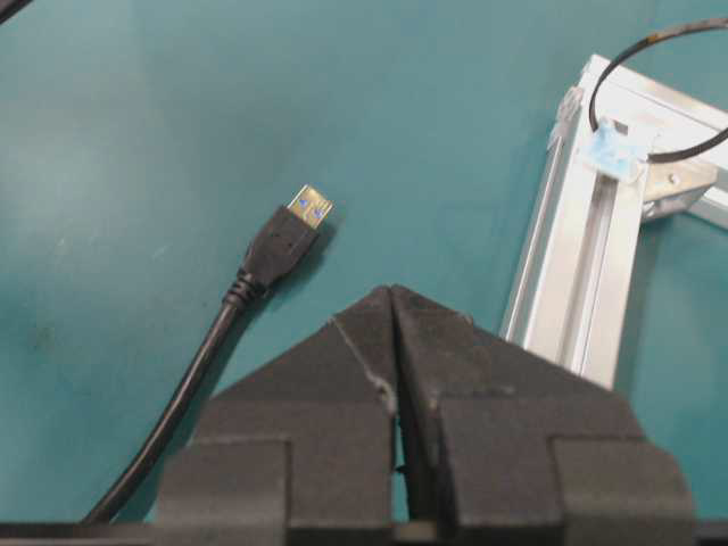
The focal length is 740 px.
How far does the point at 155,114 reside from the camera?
0.847 ft

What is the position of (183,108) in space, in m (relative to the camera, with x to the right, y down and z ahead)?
(-0.062, -0.062, 0.262)

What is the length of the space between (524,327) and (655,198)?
0.260ft

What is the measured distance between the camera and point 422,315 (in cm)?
12.2

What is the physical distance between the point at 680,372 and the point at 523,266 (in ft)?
0.217

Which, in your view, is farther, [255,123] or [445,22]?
[445,22]

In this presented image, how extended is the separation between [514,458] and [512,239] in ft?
0.662

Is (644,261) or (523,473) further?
(644,261)

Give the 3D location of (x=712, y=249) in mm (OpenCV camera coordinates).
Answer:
(137, -13, 287)

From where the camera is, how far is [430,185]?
0.888ft

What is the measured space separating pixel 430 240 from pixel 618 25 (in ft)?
0.531

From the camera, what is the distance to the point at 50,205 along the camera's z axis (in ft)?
0.760

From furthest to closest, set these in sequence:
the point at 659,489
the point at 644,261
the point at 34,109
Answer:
the point at 644,261 → the point at 34,109 → the point at 659,489

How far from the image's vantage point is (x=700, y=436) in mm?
246

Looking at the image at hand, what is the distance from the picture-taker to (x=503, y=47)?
0.316 metres

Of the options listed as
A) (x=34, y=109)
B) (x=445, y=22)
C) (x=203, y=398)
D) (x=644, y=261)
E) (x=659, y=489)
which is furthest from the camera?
(x=445, y=22)

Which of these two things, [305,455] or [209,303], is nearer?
[305,455]

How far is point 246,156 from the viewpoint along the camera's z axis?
10.18 inches

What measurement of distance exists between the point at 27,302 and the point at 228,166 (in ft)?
0.260

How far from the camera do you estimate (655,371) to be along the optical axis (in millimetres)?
254

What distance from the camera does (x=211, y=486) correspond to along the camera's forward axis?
2.66 inches

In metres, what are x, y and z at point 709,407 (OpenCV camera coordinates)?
(0.119, 0.043, 0.252)

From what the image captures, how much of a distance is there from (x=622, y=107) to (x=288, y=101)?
0.402 ft
